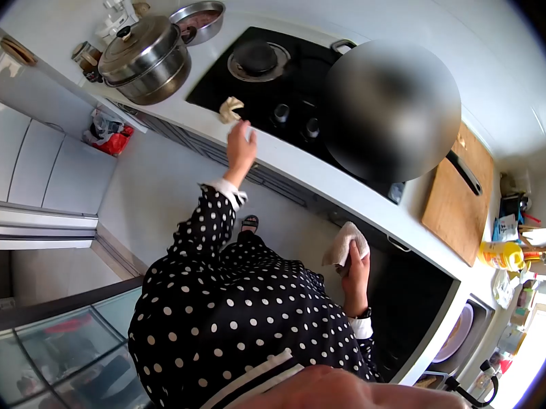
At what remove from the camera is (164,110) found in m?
0.623

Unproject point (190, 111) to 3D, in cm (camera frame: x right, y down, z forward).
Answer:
(-26.6, -30.6, 59.9)

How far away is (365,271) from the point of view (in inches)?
16.14

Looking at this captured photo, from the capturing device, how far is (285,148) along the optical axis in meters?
0.561

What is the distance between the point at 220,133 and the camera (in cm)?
58.3

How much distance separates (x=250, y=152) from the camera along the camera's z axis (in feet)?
1.523

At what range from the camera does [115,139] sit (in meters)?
1.371

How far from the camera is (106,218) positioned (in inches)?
54.65

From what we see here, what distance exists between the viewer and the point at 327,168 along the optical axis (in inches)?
22.22

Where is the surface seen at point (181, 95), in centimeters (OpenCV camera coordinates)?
(-30.5, -37.7, 59.5)

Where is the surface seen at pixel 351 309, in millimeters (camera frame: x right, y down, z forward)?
(169, 220, 382)

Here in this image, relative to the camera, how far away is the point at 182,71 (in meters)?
0.555
